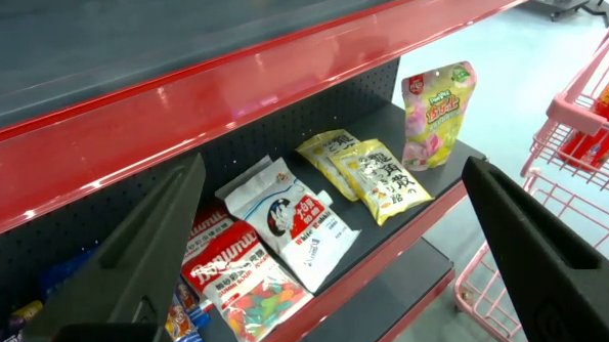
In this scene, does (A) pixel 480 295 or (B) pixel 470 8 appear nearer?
(B) pixel 470 8

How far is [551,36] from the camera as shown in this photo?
2.38 meters

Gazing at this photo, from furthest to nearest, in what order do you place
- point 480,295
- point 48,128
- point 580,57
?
point 580,57
point 480,295
point 48,128

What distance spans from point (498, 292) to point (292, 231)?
75.7 centimetres

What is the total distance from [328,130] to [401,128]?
177mm

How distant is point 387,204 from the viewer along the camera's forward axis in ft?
1.99

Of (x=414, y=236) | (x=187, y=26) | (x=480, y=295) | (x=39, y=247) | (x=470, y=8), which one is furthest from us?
(x=480, y=295)

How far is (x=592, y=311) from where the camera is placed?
6.6 centimetres

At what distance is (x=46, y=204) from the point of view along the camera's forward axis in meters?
0.17

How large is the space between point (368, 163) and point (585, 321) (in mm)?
612

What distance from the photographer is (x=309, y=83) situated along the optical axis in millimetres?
229

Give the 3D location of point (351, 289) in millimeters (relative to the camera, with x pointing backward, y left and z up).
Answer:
(-551, -80, -199)

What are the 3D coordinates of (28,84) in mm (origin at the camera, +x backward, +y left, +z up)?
(-180, 146, 46)

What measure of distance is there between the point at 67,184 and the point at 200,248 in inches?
15.29

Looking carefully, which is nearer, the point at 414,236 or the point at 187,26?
the point at 187,26

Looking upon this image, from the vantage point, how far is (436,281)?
2.987ft

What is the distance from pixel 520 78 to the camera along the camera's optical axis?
1971mm

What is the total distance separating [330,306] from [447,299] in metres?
0.61

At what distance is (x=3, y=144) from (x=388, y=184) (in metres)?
0.57

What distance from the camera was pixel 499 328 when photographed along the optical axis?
874 millimetres

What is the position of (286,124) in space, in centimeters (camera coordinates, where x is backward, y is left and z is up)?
(-69.3, 3.7, 9.4)

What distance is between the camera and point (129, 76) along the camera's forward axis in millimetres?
180

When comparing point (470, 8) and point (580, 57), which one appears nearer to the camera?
point (470, 8)
